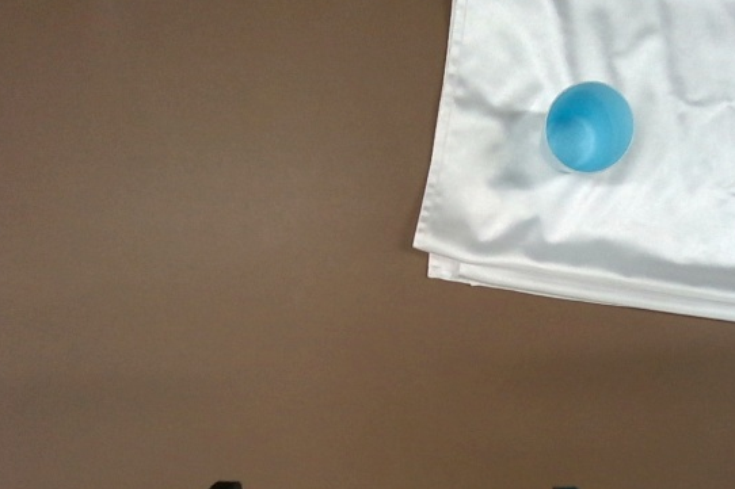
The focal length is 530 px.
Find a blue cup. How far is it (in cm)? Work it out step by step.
Pixel: (587, 126)
Opposite edges: (589, 81), (589, 171)
Span in pixels = 171 − 81 = 90 px
Physical span ≈ 8.0 cm
Depth = focal length × physical span ÷ span in pixels = 530 × 8.0 ÷ 90 = 47.1 cm
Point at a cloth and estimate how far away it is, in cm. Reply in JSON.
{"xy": [727, 214], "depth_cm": 52.9}
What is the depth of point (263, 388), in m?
0.570
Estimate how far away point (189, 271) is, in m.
0.555
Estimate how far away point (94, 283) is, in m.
0.559
